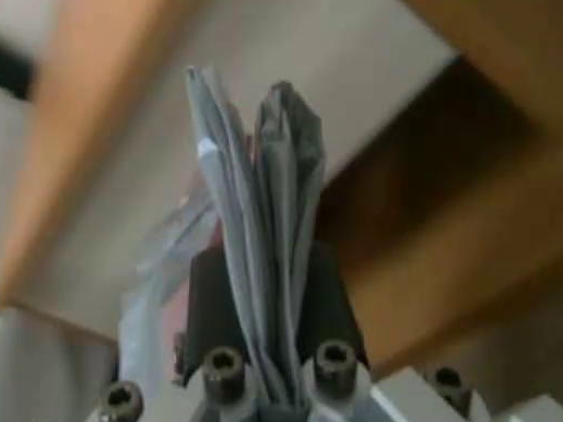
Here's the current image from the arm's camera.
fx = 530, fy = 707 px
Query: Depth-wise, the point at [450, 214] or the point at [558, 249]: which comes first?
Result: the point at [558, 249]
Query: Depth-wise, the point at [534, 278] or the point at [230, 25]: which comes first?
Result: the point at [230, 25]
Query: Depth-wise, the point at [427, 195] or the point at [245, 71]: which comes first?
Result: the point at [245, 71]
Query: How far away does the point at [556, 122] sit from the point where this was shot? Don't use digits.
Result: three hundred seventy-five millimetres
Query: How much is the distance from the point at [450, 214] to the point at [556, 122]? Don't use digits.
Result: one hundred eighty-nine millimetres
